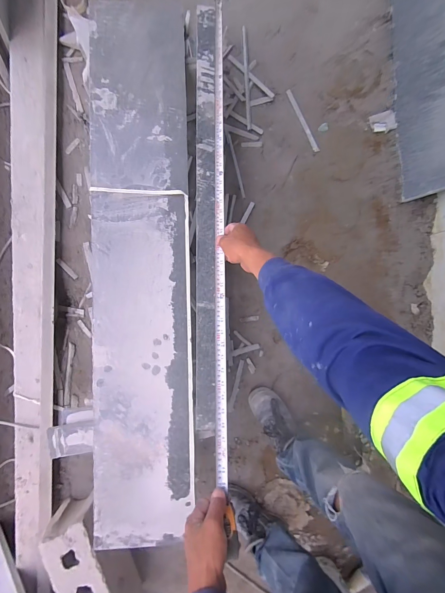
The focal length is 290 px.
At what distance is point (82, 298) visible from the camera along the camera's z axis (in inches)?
41.67

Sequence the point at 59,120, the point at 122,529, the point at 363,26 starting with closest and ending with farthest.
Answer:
the point at 122,529 → the point at 59,120 → the point at 363,26

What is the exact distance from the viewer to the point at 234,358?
105.5cm

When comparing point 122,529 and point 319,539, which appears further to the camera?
point 319,539

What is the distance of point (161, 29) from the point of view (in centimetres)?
83.6

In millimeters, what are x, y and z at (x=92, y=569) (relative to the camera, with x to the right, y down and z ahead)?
(-385, 806, 852)

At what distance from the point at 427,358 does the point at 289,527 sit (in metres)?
1.15

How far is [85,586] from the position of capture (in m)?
0.85

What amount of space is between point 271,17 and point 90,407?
1499 millimetres

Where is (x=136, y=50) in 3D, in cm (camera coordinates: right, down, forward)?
(-24.9, -71.0, 83.3)

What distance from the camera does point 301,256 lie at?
109.8cm

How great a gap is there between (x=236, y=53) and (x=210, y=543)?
142.7 cm

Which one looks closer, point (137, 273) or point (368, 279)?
point (137, 273)

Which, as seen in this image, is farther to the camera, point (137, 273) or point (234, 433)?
point (234, 433)

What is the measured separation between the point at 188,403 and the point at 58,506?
0.67 metres

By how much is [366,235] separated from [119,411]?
3.392 feet

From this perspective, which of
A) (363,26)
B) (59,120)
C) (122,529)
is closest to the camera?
(122,529)

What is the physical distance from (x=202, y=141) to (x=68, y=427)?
2.949 ft

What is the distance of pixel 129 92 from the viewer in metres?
0.83

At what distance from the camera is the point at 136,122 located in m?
0.83

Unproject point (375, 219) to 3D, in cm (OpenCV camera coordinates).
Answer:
(57.2, -28.8, 108.2)

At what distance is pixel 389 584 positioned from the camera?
0.47m

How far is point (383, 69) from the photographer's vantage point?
113.1cm
